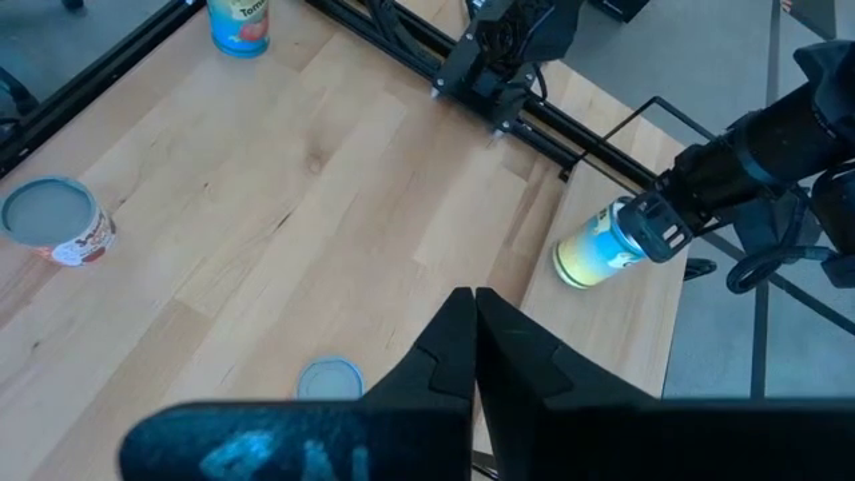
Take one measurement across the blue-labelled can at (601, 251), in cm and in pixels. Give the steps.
Physical size: about 6.2 cm
Opposite edges: (586, 223), (613, 274)
Apparent size = sqrt((613 - 586)^2 + (274 - 223)^2) = 58 px
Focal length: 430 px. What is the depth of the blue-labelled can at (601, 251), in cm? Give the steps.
Distance = focal length * physical size / apparent size = 430 * 6.2 / 58 = 46.0 cm
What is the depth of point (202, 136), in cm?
47.6
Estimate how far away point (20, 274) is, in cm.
38.0
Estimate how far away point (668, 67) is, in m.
2.359
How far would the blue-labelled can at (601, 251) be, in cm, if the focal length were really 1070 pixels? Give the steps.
Distance = focal length * physical size / apparent size = 1070 * 6.2 / 58 = 114.4 cm
